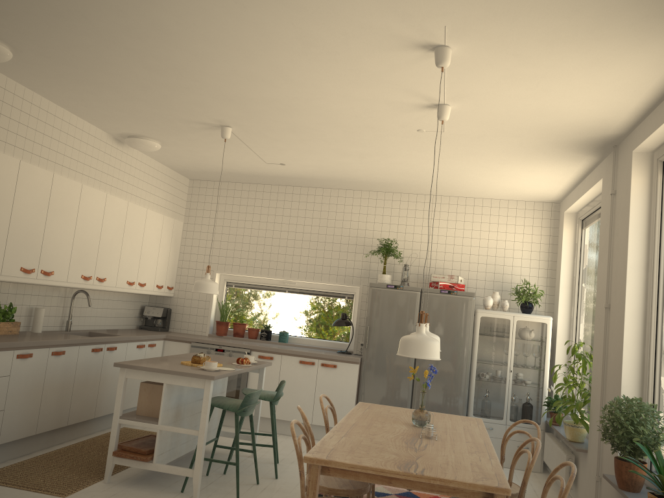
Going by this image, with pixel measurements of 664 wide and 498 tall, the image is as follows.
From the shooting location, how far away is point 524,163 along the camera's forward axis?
5.17 meters

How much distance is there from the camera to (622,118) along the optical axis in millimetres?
3887

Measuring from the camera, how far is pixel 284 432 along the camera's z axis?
20.8ft

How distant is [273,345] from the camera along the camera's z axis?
21.9 ft

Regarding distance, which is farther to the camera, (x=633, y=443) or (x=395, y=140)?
(x=395, y=140)

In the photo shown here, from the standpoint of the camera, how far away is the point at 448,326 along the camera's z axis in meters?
6.13

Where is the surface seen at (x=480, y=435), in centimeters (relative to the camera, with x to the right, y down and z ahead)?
(90, 116, 349)

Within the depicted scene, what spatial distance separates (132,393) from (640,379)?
4.77 m

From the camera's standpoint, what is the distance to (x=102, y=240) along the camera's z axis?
5704mm

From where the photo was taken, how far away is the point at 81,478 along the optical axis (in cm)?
420

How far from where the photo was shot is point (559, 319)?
619 cm

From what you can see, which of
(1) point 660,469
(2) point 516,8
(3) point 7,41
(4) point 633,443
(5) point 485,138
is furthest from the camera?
(5) point 485,138

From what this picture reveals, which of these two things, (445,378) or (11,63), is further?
(445,378)

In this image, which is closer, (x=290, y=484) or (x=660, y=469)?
(x=660, y=469)

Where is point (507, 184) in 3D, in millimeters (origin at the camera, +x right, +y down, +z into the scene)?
(1825, -627, 5982)

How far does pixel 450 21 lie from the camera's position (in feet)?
9.40

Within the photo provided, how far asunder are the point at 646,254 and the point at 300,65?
8.74ft

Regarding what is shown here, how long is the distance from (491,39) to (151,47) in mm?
2030

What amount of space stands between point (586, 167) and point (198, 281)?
3.52 meters

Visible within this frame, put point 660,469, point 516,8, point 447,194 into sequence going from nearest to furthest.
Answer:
point 516,8
point 660,469
point 447,194

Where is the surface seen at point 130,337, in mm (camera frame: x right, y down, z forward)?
(-2060, 949, 5883)

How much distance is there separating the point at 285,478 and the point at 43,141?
3.45 m

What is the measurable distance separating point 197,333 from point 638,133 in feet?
17.5
